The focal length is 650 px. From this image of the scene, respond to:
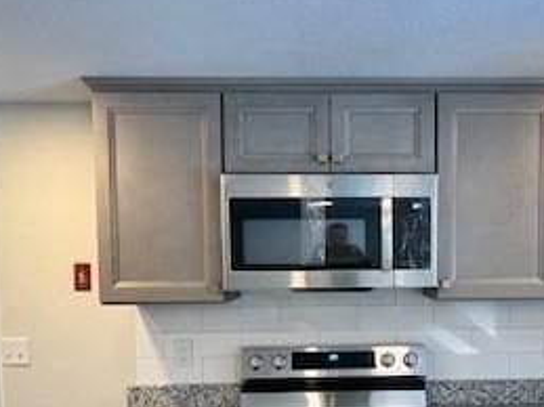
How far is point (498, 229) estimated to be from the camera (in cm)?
231

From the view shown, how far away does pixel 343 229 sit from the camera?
2.29 m

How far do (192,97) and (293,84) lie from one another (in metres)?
0.36

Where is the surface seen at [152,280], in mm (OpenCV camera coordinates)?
(-418, 284, 2390)

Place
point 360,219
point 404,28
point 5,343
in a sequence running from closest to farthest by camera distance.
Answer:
point 404,28 → point 360,219 → point 5,343

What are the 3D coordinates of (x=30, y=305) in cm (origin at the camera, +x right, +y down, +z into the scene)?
(-98, 44, 281)

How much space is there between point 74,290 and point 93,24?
4.20ft

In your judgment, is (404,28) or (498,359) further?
(498,359)

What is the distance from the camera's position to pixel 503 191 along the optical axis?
2.31 m

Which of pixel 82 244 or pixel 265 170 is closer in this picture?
pixel 265 170

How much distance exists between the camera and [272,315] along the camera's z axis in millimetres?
2634

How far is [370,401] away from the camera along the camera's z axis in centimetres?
244

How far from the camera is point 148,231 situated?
2.40 m

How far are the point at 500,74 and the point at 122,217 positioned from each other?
56.0 inches

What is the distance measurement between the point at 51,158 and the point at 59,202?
0.59 feet

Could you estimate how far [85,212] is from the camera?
2825 millimetres

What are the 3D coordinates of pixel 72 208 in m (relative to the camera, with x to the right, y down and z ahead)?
(-0.80, 0.04, 2.83)

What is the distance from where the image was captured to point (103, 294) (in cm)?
238

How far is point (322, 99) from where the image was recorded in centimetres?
237

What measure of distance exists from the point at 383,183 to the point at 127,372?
4.44ft

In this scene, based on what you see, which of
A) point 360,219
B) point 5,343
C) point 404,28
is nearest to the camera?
point 404,28

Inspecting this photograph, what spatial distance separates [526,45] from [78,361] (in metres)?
2.11
